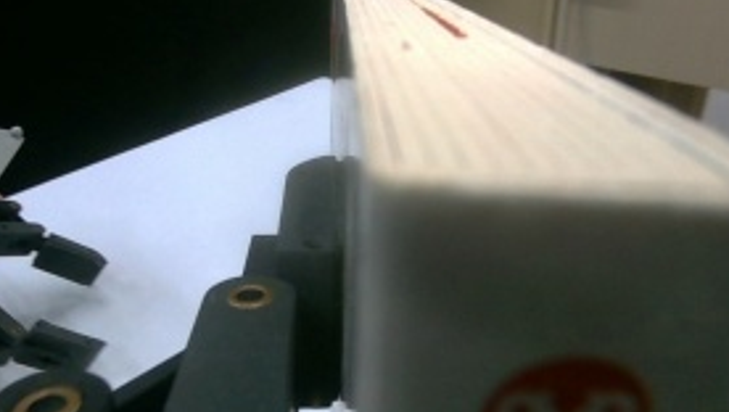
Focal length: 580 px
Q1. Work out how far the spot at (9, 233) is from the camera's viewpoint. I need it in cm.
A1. 32.0

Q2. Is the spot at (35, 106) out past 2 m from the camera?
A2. no

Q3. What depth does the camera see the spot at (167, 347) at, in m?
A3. 0.334

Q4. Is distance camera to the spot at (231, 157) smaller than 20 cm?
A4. no

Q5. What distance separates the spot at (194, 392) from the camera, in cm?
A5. 6.2

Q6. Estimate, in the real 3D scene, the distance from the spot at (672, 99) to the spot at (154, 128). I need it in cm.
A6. 158.7

